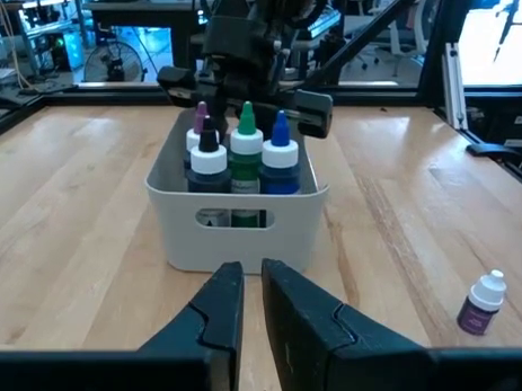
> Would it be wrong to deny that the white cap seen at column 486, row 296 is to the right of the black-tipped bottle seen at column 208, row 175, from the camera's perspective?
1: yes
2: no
1: yes
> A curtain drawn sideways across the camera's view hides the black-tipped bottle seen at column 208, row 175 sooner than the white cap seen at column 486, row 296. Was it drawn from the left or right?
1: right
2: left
2: left
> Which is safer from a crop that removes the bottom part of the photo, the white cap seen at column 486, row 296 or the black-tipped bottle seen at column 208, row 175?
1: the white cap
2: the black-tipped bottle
2: the black-tipped bottle
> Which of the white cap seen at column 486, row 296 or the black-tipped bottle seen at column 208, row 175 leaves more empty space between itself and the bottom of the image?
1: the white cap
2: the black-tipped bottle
2: the black-tipped bottle
